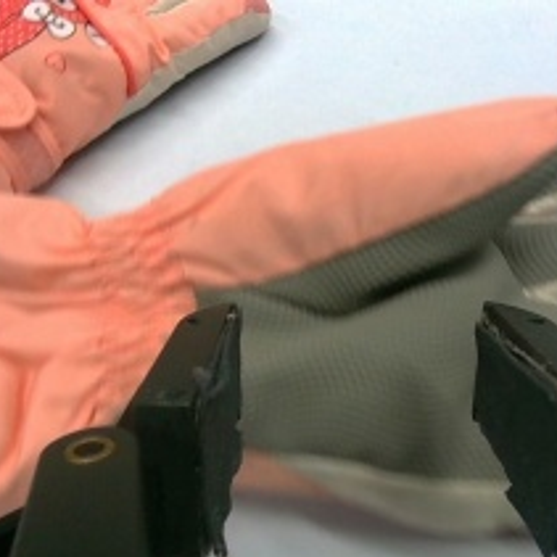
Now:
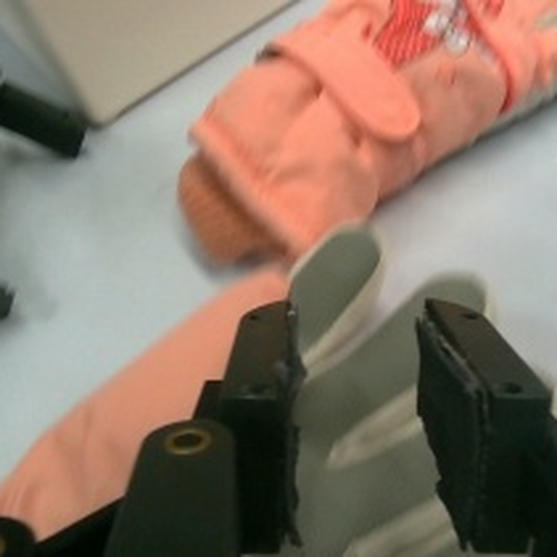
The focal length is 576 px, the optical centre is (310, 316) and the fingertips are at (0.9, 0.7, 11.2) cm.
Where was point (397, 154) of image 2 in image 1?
[21, 144]
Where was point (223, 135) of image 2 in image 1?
out of view
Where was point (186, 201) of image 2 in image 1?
out of view
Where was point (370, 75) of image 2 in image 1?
out of view
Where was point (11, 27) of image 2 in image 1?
out of view
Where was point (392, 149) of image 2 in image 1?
[12, 139]
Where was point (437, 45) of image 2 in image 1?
[40, 34]
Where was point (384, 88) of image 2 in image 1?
out of view
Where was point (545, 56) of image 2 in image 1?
[157, 37]
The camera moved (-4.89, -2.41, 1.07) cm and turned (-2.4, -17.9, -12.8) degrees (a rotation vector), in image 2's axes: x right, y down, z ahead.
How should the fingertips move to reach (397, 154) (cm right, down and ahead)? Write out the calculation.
In image 1: (21, 144)
Lens distortion: small
Corrected for the turn = (21, 144) rotated by (2.4, 17.9, 12.8) degrees = (260, 97)
Parallax in x = 260 - 397 = -137 px
Pixels from centre = 260 - 310 = -50 px
Depth = (focal length · move right - pixels from centre · move ahead) / parallax = (576 · (-4.89) - (-50) · 1.07) / (-137) = (-2816.64 - (-53.5)) / (-137) = -2763.14 / (-137) = 20.2 cm
Right of the camera = (x - centre x) · depth / focal length = (397 - 310) · 20.2 / 576 = 3.1 cm
Down from the camera = (y - centre y) · depth / focal length = (154 - 316) · 20.2 / 576 = -5.7 cm
From the fingertips = (right, down, depth) - fingertips = (3.1, -5.7, 20.2) - (0.9, 0.7, 11.2) = (2.2, -6.4, 9.0) cm
Between the fingers? no
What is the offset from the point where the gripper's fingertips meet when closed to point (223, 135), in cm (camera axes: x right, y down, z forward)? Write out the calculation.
In image 1: out of view, so can't triangulate
Estimated depth ≈ 19.5 cm
Right of the camera = (x - centre x) · depth / focal length = (223 - 310) · 19.5 / 576 = -2.9 cm
Down from the camera = (y - centre y) · depth / focal length = (135 - 316) · 19.5 / 576 = -6.1 cm
From the fingertips = (right, down, depth) - fingertips = (-2.9, -6.1, 19.5) - (0.9, 0.7, 11.2) = (-3.8, -6.8, 8.3) cm
Between the fingers? no
